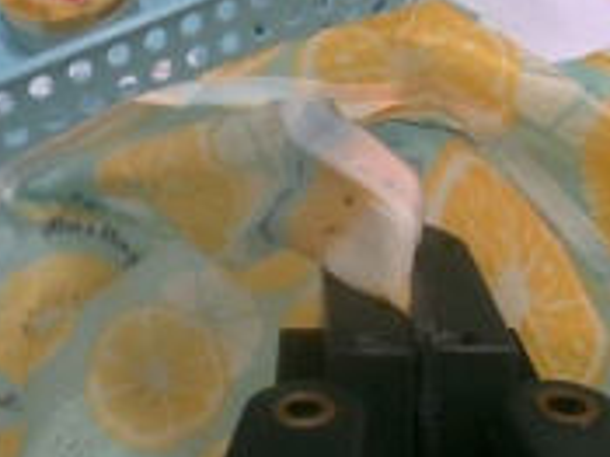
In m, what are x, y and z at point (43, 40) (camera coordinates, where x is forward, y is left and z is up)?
(0.372, 0.127, 0.091)

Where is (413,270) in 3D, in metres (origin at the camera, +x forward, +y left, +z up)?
(0.098, -0.014, -0.005)

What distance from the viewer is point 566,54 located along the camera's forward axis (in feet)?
1.205

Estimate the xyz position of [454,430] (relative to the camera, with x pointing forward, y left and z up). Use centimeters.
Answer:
(7.8, -1.6, -2.1)

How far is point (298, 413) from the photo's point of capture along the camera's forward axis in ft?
0.242

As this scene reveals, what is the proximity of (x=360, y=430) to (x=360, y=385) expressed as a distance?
1.2 cm

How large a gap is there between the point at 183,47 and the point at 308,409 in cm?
23.5

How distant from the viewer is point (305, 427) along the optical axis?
70 millimetres

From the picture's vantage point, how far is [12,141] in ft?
0.914

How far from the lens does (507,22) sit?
385mm

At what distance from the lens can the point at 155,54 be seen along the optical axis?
0.931 feet

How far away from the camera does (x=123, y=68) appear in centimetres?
28.0

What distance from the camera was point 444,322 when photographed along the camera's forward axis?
82 millimetres

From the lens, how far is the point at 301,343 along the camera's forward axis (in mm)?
92
